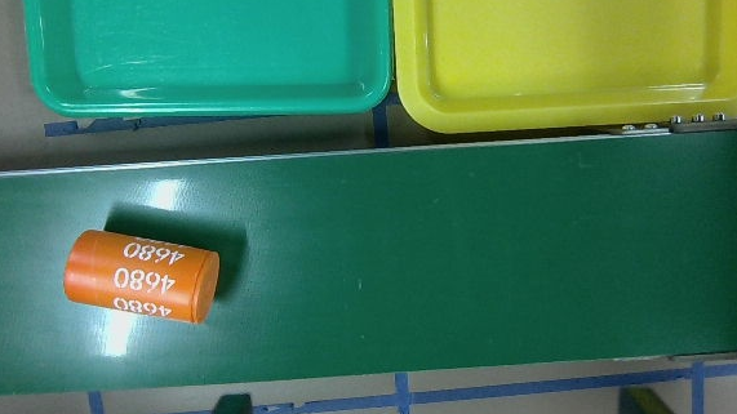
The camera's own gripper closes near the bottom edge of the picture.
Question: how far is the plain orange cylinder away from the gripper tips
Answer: roughly 279 mm

